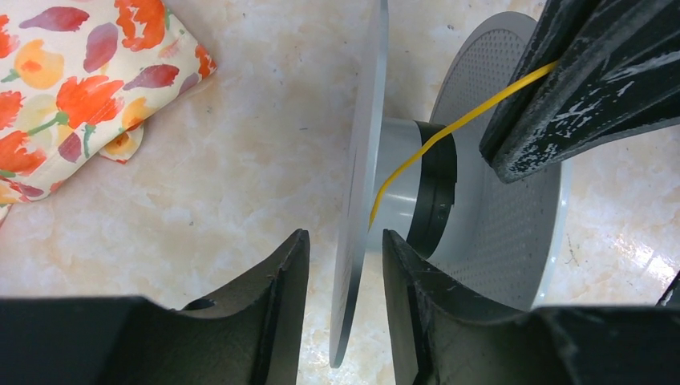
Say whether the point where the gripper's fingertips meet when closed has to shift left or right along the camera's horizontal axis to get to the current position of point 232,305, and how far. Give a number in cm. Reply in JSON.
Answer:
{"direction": "left", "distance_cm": 2.3}

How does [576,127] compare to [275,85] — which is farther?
[275,85]

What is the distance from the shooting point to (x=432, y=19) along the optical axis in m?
0.304

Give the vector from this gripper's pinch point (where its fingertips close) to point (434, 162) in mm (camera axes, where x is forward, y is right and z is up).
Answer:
(18, 43, 34)

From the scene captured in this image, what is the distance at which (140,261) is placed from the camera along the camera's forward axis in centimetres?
30.5

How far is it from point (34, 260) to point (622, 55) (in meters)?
0.416

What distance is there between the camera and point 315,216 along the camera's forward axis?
0.308m

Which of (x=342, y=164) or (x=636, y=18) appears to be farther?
(x=342, y=164)

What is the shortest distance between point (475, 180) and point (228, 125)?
22.2 cm

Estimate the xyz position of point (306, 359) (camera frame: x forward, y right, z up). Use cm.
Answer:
(31.3, -3.5, -15.2)

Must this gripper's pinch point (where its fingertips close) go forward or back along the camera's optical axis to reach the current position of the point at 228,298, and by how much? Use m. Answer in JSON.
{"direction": "back", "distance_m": 0.072}

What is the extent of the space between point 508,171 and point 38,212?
377 mm

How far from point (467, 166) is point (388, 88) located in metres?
0.163

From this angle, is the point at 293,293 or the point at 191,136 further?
the point at 191,136

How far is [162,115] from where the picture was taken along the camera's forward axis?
0.987 ft

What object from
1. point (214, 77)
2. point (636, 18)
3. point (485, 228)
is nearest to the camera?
point (636, 18)

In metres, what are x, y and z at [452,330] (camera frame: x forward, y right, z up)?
(0.050, 0.015, -0.020)

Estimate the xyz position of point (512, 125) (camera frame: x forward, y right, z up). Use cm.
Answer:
(9.7, 4.7, 1.9)

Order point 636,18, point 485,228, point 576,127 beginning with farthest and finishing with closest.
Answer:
point 485,228 > point 576,127 > point 636,18

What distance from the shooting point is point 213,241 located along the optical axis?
0.307m

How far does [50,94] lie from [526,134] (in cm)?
29.5

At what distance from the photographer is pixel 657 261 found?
1.045 ft

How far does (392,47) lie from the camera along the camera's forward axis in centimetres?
30.4

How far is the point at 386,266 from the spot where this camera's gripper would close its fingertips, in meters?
0.026

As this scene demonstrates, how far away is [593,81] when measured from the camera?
0.079m

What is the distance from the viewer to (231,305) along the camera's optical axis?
0.070m

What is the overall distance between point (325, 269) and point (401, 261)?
0.213 meters
